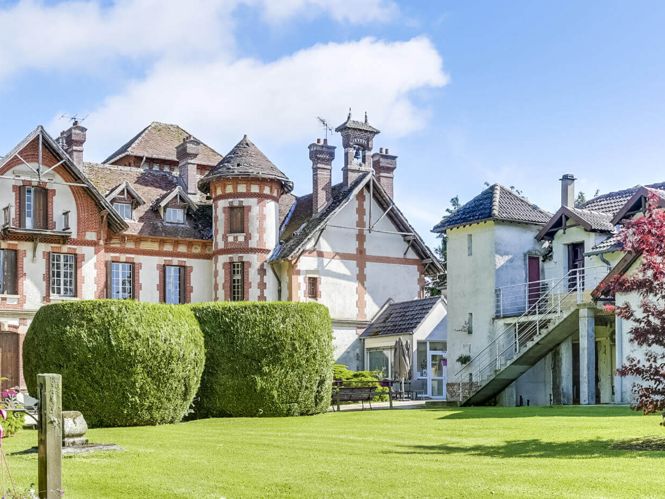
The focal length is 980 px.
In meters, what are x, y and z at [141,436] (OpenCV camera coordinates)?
(-3.46, 3.38, 17.60)

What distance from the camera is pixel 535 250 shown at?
1252 inches

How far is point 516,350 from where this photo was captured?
94.1 feet

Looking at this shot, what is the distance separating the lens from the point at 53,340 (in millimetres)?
20326

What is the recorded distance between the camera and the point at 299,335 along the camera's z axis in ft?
76.4

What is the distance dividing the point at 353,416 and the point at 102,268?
16.6 metres

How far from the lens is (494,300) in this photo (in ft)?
103

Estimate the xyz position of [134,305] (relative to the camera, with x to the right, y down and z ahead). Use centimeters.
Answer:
(-424, 119, 2078)

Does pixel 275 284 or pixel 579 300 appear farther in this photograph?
pixel 275 284

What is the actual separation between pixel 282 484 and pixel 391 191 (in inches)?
1198

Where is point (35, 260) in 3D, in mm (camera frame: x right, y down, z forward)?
(-10732, 405, 35021)

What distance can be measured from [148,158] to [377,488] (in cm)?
3502

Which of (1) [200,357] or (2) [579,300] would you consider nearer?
(1) [200,357]

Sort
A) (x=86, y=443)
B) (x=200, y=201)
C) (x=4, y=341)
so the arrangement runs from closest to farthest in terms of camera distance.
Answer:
1. (x=86, y=443)
2. (x=4, y=341)
3. (x=200, y=201)

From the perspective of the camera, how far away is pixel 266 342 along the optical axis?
22.9 m

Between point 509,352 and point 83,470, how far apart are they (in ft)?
65.0

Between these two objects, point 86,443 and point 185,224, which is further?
point 185,224

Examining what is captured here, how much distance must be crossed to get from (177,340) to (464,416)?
6433mm

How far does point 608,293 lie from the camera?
15513mm

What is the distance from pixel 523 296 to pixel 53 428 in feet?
78.0

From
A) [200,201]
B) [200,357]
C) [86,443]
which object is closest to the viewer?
[86,443]

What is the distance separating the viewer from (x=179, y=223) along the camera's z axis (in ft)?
128

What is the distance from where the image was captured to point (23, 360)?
21.2 meters
